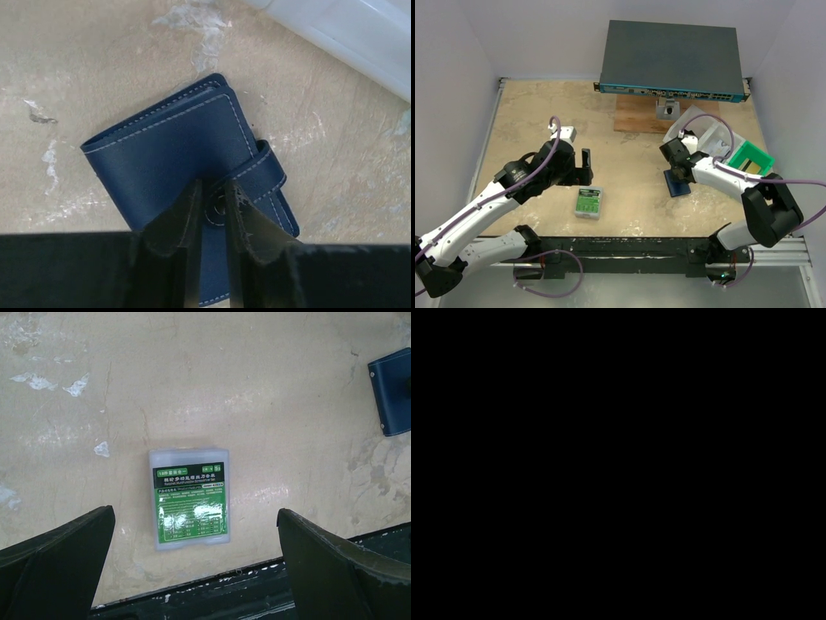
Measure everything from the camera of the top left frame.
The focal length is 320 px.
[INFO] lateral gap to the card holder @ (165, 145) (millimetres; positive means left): +22
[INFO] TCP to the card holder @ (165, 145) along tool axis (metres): 0.015
